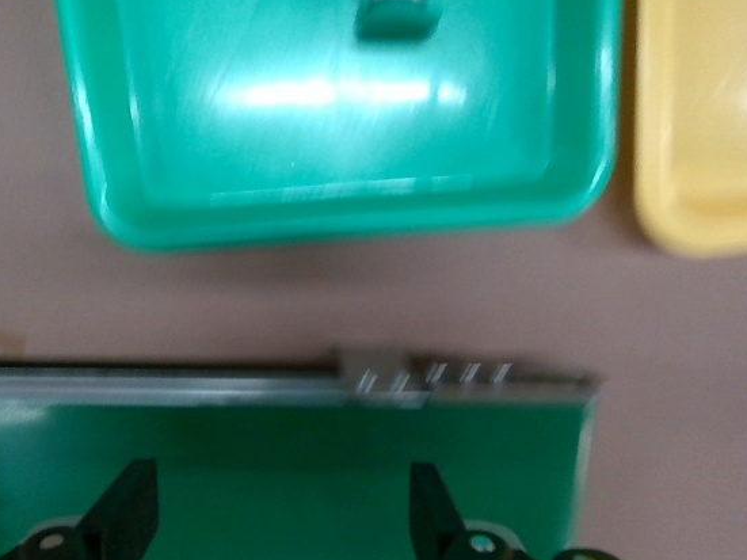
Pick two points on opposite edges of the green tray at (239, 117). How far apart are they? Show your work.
Actual size ≈ 25.2 cm
Edge pixels: (73, 107), (616, 107)
Apparent size = 616 - 73 = 543 px
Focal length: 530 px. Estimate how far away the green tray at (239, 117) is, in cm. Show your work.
Distance = focal length × actual size / apparent size = 530 × 25.2 / 543 = 24.6 cm
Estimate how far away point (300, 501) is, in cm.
23.4
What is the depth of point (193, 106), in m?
0.263
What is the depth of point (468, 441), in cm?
23.0
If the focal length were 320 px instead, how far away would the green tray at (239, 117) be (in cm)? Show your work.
Distance = focal length × actual size / apparent size = 320 × 25.2 / 543 = 14.9 cm
